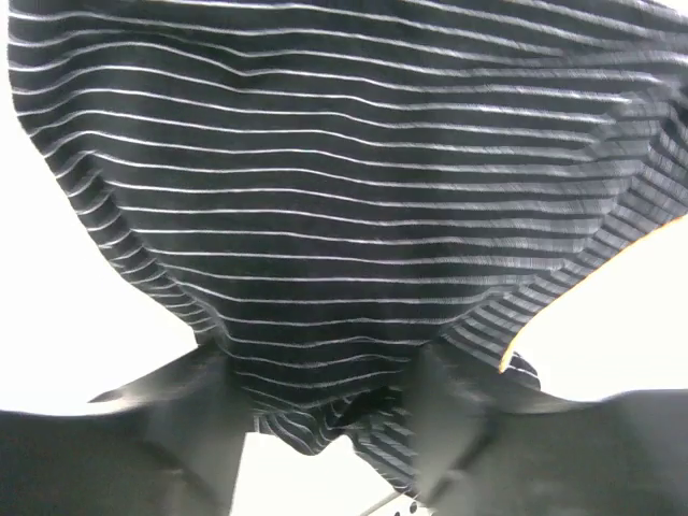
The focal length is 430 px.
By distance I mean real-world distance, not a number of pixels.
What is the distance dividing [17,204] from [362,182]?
0.118 m

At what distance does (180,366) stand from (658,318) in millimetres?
192

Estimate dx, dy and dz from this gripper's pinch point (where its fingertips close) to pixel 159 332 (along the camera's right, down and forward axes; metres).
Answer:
(-0.071, 0.010, 0.023)

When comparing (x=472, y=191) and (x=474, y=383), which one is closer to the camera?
(x=474, y=383)

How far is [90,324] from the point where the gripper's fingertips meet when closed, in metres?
0.099

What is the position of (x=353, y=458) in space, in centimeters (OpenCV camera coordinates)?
(0.4, 10.3, 22.0)

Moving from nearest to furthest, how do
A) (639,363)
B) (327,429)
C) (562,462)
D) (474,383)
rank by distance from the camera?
(562,462)
(474,383)
(327,429)
(639,363)

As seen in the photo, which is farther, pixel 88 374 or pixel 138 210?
pixel 88 374

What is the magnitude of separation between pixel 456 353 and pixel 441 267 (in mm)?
23

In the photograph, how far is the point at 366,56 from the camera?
102 millimetres

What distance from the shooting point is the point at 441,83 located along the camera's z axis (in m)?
0.104

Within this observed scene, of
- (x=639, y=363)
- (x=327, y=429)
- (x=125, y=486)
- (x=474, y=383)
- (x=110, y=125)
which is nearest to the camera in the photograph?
(x=125, y=486)

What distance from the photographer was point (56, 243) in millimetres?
148

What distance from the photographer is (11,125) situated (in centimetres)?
12.6

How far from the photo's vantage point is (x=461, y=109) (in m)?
0.105

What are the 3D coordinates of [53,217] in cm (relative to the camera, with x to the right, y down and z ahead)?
(-10.0, -1.5, 14.3)

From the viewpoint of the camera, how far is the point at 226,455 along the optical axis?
78mm

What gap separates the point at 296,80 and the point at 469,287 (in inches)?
2.70

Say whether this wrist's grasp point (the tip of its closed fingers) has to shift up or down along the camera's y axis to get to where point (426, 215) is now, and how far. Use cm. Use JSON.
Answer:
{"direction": "up", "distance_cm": 3.1}

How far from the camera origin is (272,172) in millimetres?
108

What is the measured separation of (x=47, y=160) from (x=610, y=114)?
0.482 ft

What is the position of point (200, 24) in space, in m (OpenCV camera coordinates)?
(-0.034, -0.055, 0.097)

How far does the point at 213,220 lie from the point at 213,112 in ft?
0.089

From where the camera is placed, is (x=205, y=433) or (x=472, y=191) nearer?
(x=205, y=433)

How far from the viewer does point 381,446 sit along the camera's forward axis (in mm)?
128

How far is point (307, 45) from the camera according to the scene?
101 mm

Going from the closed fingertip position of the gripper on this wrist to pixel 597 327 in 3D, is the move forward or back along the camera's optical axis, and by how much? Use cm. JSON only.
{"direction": "forward", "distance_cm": 3.1}
